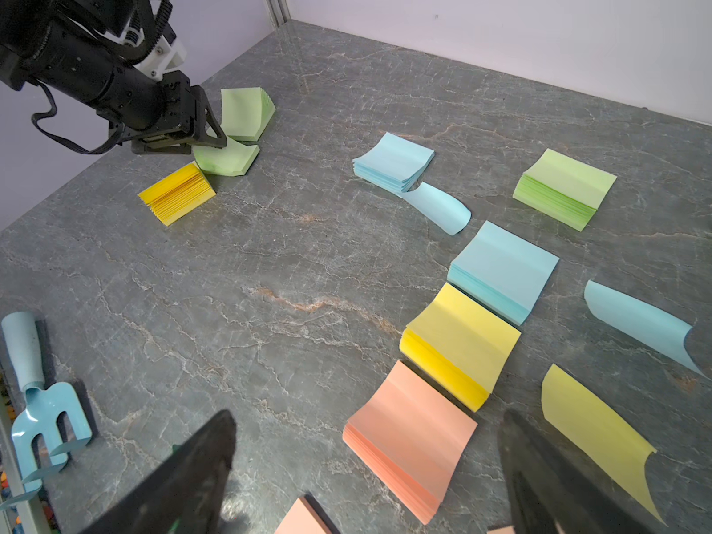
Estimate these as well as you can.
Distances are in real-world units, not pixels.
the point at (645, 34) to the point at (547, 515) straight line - 49.5 centimeters
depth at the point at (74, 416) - 30.1 centimeters
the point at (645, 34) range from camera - 33.2 centimeters
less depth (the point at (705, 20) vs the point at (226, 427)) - the point at (226, 427)
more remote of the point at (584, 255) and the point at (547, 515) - the point at (584, 255)
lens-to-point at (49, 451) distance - 29.1 centimeters
